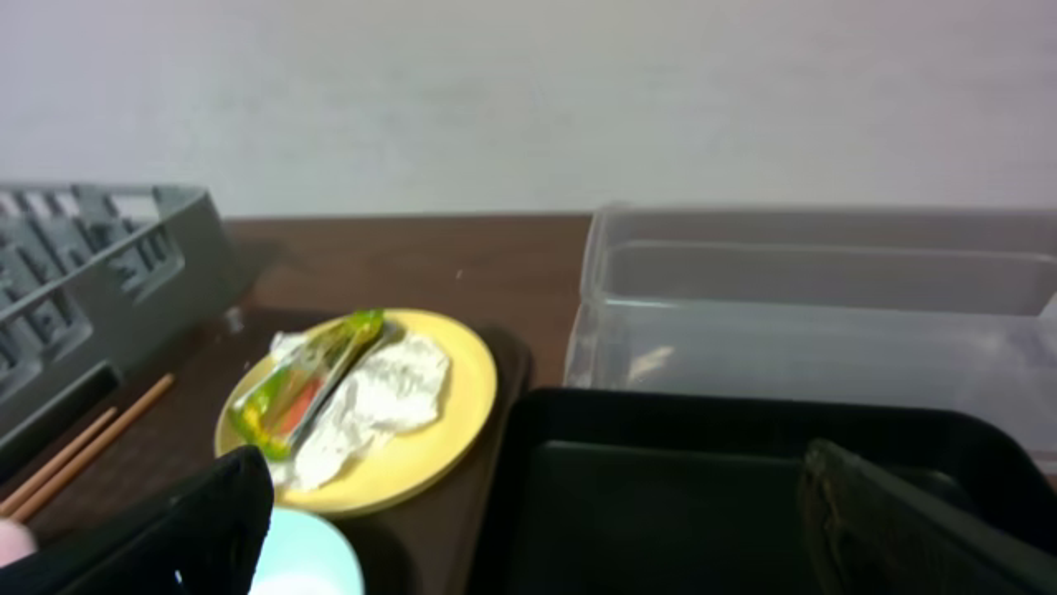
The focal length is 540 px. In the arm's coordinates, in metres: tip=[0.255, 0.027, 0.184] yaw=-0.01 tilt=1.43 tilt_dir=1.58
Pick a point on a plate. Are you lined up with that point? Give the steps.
Plate: pixel (380, 480)
Where the gripper would land if lowered straight down: below the image
Gap right in the image ≈ -0.104 m
Gap up in the image ≈ 0.148 m
Image right, in the arm's axes = (cos(yaw), sin(yaw)) = (cos(-0.01), sin(-0.01)) = (1.000, -0.010)
Image up, in the arm's axes = (-sin(yaw), cos(yaw)) = (0.010, 1.000)
Move = gap right × image right + gap up × image up = -0.104 × (1.000, -0.010) + 0.148 × (0.010, 1.000) = (-0.103, 0.149) m
New position = tip + move = (0.255, 0.027) + (-0.103, 0.149) = (0.152, 0.176) m
Distance to move = √((-0.103)² + 0.149²) = 0.181 m
Lined up (within 0.02 m)? 0.181 ≥ 0.02, so no
